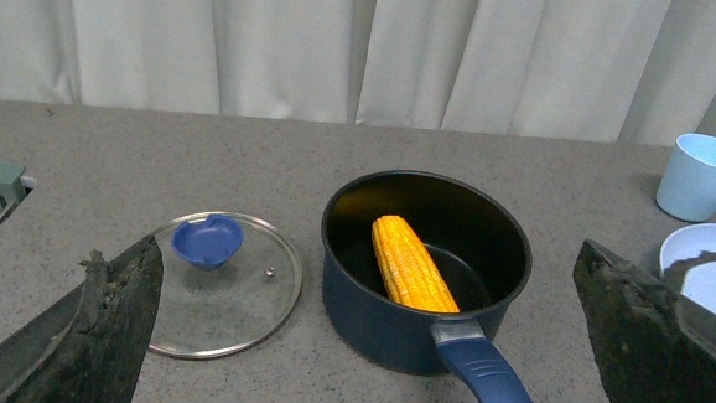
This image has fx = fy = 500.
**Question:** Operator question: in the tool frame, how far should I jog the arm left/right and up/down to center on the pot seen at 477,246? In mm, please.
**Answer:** Go 138mm right and 230mm down.

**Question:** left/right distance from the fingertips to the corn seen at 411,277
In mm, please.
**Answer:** From here, 64mm right.

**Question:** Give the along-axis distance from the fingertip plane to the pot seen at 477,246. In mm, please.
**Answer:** Still 283mm.

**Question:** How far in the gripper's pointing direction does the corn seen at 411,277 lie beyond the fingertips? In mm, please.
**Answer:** The corn seen at 411,277 is 219mm ahead.

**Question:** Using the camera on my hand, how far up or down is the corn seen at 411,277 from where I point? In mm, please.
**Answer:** I'd say 209mm down.

